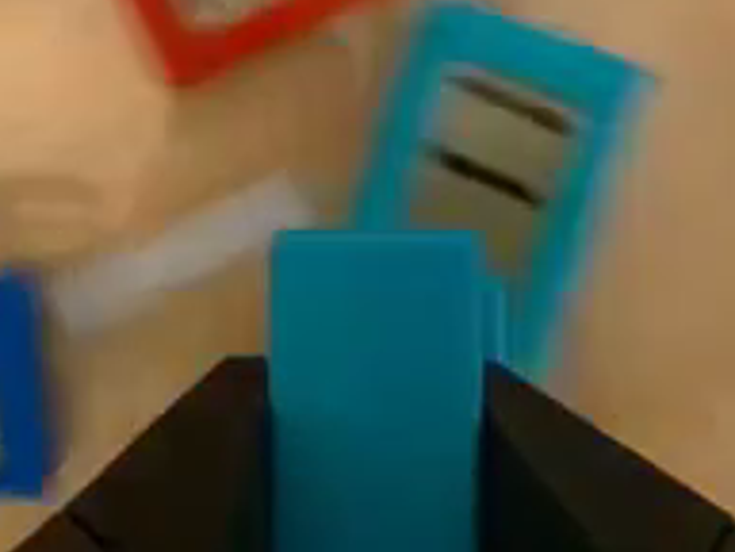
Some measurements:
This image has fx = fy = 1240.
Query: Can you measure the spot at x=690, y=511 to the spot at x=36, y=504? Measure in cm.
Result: Straight line: 14.6 cm.
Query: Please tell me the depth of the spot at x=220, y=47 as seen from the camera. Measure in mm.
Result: The spot at x=220, y=47 sits about 184 mm away.
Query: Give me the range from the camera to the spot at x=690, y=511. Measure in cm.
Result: Around 8.0 cm.
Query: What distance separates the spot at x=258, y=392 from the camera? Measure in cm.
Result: I'd say 9.7 cm.
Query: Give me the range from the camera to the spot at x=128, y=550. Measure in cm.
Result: Estimated at 7.0 cm.
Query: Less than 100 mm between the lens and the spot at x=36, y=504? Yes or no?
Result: No.
